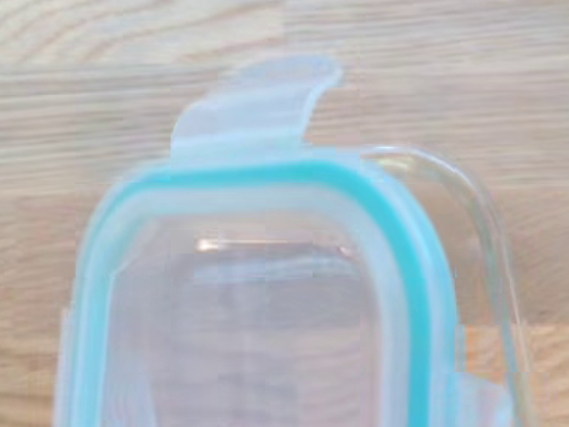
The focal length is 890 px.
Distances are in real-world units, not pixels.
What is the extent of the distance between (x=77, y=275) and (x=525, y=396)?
16.6 cm

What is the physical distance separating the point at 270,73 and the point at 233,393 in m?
0.12

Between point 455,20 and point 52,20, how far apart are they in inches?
6.24

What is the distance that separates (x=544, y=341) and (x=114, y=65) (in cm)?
19.0

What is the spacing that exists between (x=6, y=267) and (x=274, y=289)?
3.80 inches

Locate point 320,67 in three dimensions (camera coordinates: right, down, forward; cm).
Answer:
(1.4, -5.7, 34.4)

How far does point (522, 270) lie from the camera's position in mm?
333

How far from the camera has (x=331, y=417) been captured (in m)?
0.32

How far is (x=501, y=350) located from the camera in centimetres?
32.6

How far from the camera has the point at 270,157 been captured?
1.103 ft

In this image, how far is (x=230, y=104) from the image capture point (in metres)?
0.34

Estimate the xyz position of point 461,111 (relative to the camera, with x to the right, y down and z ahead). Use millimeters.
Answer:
(69, -39, 344)

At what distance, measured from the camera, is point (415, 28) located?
1.148 ft

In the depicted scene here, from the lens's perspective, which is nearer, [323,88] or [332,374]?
[332,374]

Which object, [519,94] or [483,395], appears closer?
[483,395]

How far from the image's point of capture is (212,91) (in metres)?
0.34

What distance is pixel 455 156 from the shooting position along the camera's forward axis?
1.117ft

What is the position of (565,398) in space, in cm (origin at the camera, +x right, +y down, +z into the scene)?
(10.0, 6.6, 32.4)

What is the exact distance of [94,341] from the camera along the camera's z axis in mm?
319

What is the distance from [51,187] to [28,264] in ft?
0.10
